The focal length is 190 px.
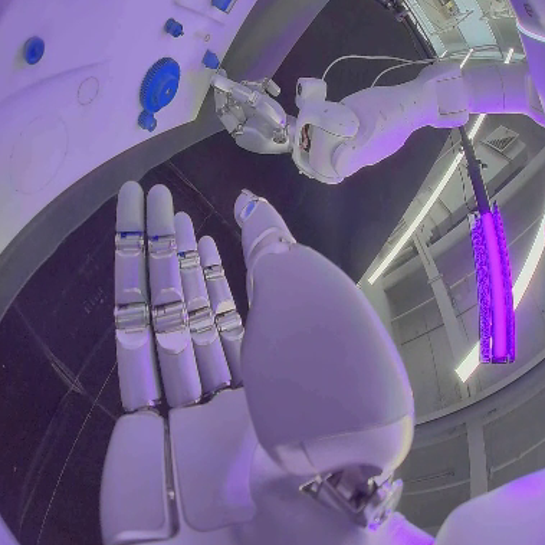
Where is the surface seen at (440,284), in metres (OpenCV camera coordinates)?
(2.133, 0.123, 1.920)

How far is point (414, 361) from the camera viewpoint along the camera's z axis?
7.169 feet

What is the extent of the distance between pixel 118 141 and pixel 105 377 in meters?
0.668

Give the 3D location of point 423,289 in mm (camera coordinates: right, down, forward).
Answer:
(2282, 215, 2417)

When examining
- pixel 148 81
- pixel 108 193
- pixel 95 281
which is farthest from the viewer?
pixel 95 281

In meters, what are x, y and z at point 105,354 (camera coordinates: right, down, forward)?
(-0.600, 0.240, 0.521)

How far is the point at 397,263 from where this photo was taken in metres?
2.694

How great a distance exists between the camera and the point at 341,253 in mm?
1266

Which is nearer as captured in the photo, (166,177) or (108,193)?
(108,193)

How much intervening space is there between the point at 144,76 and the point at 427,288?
3.347 meters

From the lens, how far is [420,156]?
1032 millimetres

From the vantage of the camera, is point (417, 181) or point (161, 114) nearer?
point (161, 114)

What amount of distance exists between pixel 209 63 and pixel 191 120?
13.5 cm

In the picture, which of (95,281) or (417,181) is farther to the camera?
(417,181)

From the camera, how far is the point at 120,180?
0.786ft

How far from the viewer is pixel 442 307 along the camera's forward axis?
179.7 centimetres

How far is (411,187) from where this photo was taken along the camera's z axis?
1120mm

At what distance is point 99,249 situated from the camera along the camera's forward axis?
0.564m

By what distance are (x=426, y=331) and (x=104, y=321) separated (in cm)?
336.9

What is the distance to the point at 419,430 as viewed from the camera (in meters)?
1.341

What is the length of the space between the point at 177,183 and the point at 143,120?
27.06 inches

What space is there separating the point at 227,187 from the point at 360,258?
3.153 ft

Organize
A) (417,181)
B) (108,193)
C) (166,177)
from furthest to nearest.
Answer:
(417,181)
(166,177)
(108,193)
